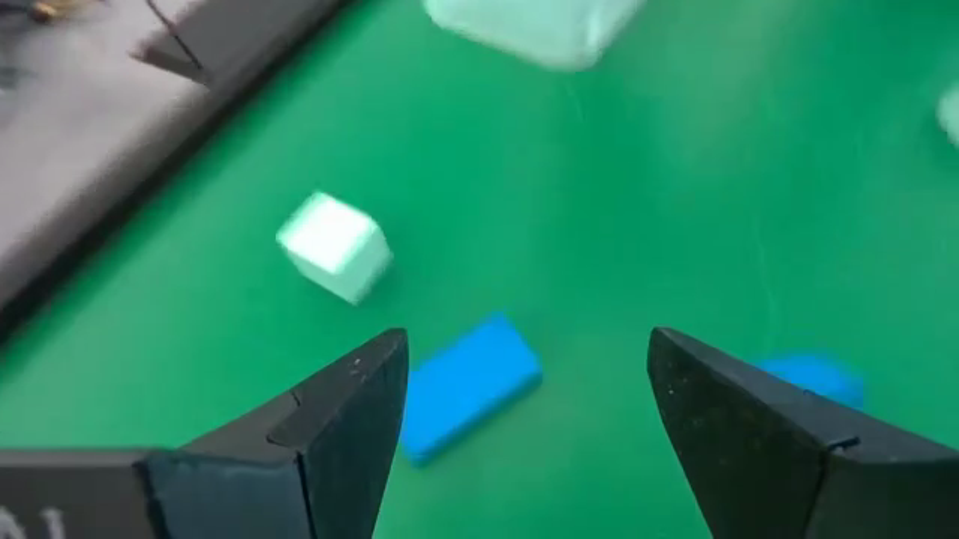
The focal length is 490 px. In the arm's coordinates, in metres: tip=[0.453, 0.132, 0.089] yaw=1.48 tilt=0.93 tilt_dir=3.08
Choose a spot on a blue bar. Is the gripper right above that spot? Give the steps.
Blue bar: at (468, 385)
Spot straight below the gripper: (520, 451)
Error right in the picture ≈ -0.020 m
Error up in the picture ≈ 0.021 m
Picture right, in the arm's axes = (cos(yaw), sin(yaw)) = (cos(1.48), sin(1.48)) = (0.091, 0.996)
Picture up, in the arm's axes = (-sin(yaw), cos(yaw)) = (-0.996, 0.091)
Move = error right × picture right + error up × picture up = -0.020 × (0.091, 0.996) + 0.021 × (-0.996, 0.091) = (-0.023, -0.018) m
Goal = tip + move = (0.453, 0.132) + (-0.023, -0.018) = (0.430, 0.114) m
Length of the move = √((-0.023)² + (-0.018)²) = 0.029 m
Lined up (within 0.02 m)? 0.029 ≥ 0.02, so no
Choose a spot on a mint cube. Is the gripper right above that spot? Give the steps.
Mint cube: at (333, 246)
Spot straight below the gripper: (520, 451)
Error right in the picture ≈ -0.074 m
Error up in the picture ≈ 0.074 m
Picture right, in the arm's axes = (cos(yaw), sin(yaw)) = (cos(1.48), sin(1.48)) = (0.091, 0.996)
Picture up, in the arm's axes = (-sin(yaw), cos(yaw)) = (-0.996, 0.091)
Move = error right × picture right + error up × picture up = -0.074 × (0.091, 0.996) + 0.074 × (-0.996, 0.091) = (-0.080, -0.067) m
Goal = tip + move = (0.453, 0.132) + (-0.080, -0.067) = (0.373, 0.065) m
Length of the move = √((-0.080)² + (-0.067)²) = 0.104 m
Lined up (within 0.02 m)? 0.104 ≥ 0.02, so no
